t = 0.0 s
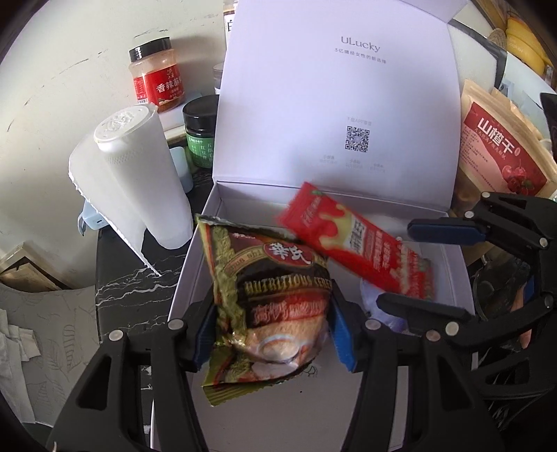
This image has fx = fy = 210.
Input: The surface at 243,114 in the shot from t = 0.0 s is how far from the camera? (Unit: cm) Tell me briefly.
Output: It's about 14.6cm away.
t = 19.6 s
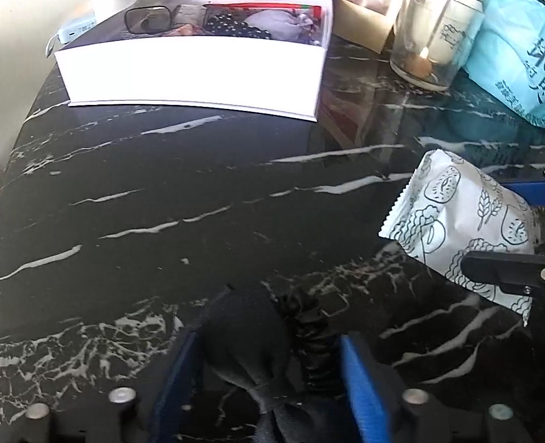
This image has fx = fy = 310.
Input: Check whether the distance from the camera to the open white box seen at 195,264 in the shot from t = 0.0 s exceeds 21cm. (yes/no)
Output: no
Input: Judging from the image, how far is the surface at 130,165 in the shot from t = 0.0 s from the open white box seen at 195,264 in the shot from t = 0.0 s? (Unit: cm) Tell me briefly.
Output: My estimate is 7.8cm.
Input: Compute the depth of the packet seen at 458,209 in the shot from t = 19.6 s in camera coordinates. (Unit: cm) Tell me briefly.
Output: Somewhere near 12.6cm.
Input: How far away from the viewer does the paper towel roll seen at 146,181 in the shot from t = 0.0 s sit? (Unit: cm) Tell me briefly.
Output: 12.6cm from the camera.
